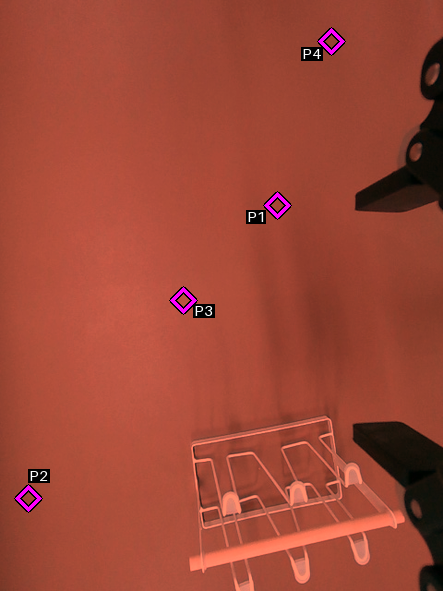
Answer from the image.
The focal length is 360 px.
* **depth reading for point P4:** 0.592 m.
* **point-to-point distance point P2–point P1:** 0.577 m.
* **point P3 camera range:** 0.551 m.
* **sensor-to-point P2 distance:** 0.516 m.
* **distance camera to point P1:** 0.574 m.
